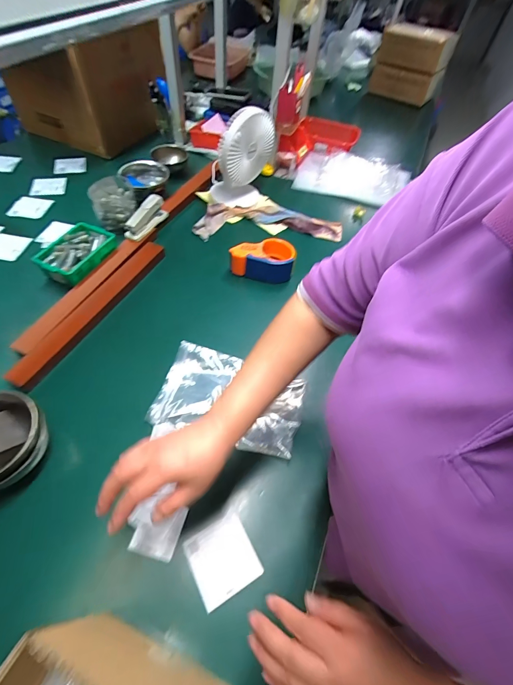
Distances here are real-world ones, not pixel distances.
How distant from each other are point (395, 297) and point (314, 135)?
1.019 meters

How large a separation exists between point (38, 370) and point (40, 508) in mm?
222

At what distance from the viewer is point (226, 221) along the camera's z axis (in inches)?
32.59

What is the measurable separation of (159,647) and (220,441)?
24.3cm

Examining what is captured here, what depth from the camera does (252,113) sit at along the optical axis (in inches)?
27.26

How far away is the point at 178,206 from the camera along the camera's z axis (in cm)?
82.8

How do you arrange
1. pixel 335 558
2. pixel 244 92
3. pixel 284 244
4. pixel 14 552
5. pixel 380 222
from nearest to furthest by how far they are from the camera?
pixel 380 222 < pixel 335 558 < pixel 14 552 < pixel 284 244 < pixel 244 92

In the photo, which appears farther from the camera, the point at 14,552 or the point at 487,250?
the point at 14,552

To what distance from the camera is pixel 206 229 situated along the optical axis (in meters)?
0.802

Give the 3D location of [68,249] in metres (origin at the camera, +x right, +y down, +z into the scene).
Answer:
(-0.400, -0.198, 0.678)

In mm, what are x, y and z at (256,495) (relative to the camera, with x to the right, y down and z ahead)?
(0, 223, 468)

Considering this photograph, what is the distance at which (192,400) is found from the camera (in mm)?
549

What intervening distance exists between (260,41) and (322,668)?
83.02 inches

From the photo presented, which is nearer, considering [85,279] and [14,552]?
[14,552]

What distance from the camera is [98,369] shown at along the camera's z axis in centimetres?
63.6

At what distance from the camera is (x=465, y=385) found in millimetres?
189

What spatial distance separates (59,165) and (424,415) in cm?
117.0

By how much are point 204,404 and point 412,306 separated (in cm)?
39.7

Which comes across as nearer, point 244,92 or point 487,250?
point 487,250

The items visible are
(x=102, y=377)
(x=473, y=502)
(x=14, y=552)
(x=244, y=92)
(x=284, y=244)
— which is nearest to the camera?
(x=473, y=502)

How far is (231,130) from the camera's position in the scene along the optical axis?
2.272 ft

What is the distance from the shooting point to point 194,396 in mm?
552

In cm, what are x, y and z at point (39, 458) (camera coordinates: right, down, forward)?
(-30.2, 16.0, 44.4)
